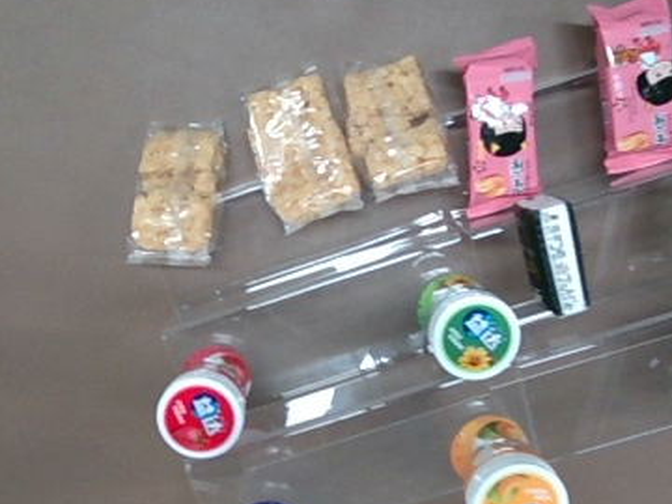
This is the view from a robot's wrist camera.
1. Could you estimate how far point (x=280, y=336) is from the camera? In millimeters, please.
613 millimeters from the camera.
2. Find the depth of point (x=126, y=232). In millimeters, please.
Roughly 600 millimeters from the viewpoint.
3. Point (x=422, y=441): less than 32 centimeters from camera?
no
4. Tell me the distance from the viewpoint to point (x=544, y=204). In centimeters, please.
Roughly 47.3 centimeters.
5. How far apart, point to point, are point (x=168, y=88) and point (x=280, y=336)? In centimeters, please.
Somewhere around 22.2 centimeters.
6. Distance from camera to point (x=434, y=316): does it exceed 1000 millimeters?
no
